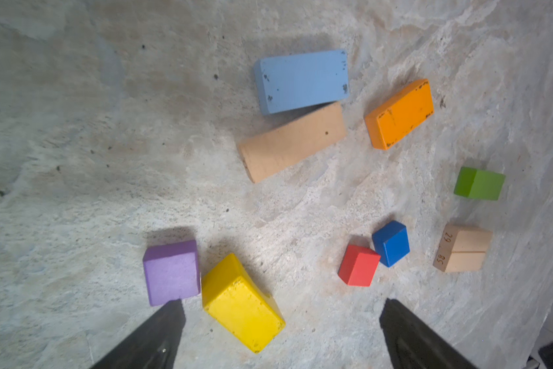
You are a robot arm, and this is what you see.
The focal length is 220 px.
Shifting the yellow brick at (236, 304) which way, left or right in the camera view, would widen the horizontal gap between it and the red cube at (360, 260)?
Left.
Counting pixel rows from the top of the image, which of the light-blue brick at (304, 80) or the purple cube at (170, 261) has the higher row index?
The purple cube.
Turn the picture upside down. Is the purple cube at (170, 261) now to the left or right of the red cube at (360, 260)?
Right.
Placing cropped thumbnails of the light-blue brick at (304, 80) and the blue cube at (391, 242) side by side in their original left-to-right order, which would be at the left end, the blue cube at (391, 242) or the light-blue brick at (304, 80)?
The light-blue brick.
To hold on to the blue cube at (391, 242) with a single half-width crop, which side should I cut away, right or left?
Left.
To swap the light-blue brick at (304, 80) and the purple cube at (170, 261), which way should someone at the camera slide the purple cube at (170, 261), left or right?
Right.
